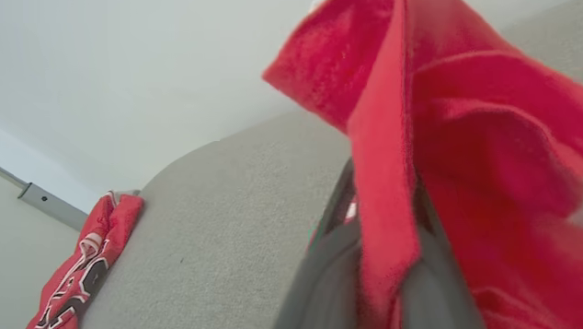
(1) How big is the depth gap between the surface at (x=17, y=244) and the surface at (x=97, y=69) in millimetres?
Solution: The surface at (x=17, y=244) sits 279 mm further back.
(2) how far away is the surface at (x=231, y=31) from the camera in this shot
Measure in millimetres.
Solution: Estimated at 636 mm.
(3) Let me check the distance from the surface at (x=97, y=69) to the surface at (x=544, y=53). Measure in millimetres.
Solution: approx 736 mm
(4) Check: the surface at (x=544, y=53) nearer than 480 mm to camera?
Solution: Yes.
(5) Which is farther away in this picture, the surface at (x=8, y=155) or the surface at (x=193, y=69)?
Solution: The surface at (x=8, y=155) is the farther one.
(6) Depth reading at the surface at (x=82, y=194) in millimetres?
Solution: About 1201 mm from the camera.
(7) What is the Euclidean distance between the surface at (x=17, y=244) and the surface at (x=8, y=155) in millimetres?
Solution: Straight line: 195 mm.
